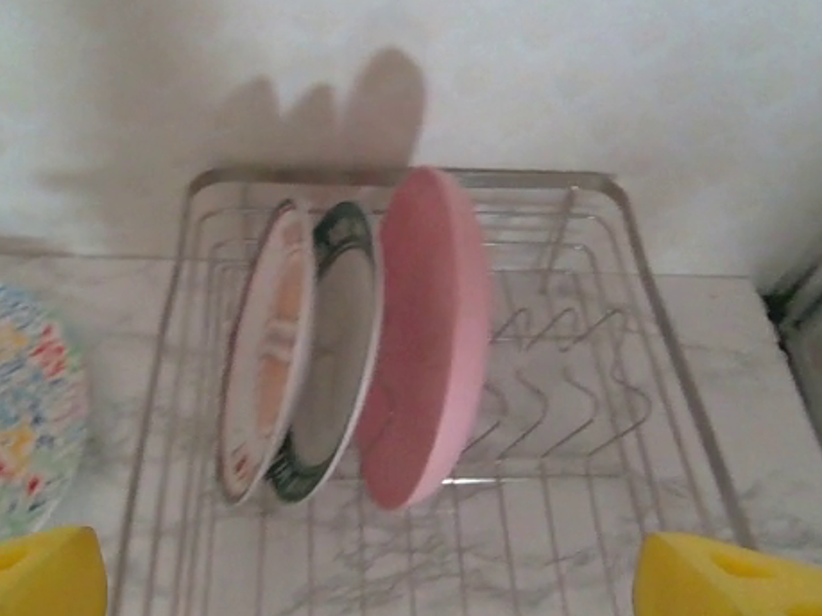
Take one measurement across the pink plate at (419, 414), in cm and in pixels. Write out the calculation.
Real span ~ 16.7 cm
Edge pixels: (409, 503), (447, 174)
Span in the image = sqrt((447 - 409)**2 + (503 - 174)**2) = 331 px
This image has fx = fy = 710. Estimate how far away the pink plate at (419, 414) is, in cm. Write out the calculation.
Distance from the camera = focal length * real span / span in the image = 710 * 16.7 / 331 = 35.8 cm
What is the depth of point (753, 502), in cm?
48.2
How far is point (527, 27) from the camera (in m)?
0.403
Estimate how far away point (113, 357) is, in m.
0.519
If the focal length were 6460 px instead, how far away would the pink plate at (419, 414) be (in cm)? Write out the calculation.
Distance from the camera = focal length * real span / span in the image = 6460 * 16.7 / 331 = 325.9 cm
